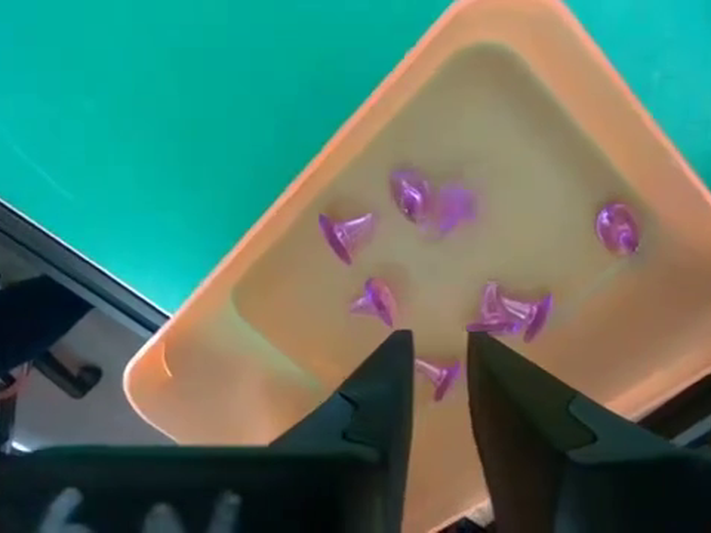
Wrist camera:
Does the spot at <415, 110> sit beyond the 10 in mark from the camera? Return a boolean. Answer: false
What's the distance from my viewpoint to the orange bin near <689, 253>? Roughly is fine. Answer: 6 in
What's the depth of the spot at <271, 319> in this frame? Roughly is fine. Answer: 9 in
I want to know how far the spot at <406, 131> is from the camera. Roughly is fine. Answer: 7 in
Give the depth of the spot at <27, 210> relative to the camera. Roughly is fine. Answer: 9 in
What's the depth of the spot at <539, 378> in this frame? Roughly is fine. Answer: 3 in
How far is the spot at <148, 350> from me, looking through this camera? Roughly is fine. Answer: 7 in
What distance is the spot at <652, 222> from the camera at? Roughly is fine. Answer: 7 in
